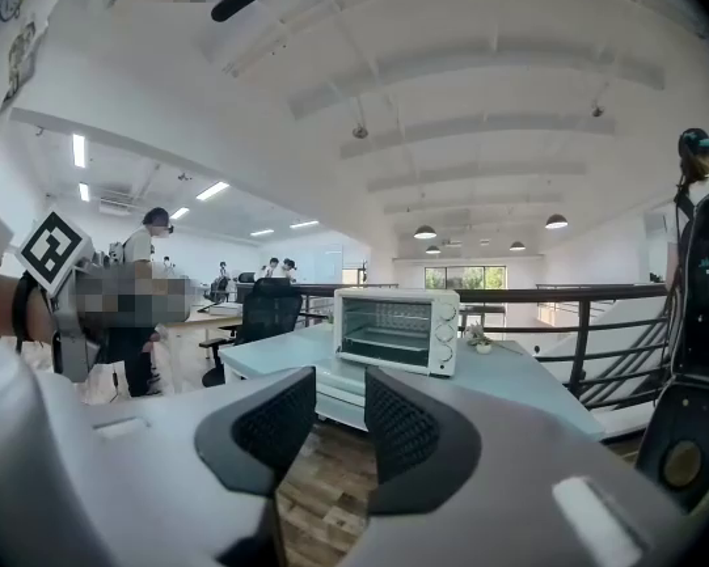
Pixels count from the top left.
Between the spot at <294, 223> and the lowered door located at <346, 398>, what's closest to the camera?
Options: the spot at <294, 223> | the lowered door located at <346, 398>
the lowered door located at <346, 398>
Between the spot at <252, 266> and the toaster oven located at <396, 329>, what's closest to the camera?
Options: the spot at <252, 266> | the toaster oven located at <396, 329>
the toaster oven located at <396, 329>
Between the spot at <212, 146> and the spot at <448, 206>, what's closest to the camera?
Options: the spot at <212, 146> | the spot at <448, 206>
the spot at <212, 146>
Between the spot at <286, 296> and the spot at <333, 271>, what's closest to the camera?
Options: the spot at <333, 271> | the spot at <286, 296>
the spot at <286, 296>
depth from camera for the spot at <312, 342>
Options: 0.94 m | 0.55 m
0.94 m
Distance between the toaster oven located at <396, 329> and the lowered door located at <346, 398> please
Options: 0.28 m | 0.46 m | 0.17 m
0.46 m
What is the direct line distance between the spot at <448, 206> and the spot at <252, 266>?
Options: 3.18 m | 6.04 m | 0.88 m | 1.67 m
6.04 m
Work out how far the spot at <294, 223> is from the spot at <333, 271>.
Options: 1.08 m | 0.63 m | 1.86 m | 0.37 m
1.86 m
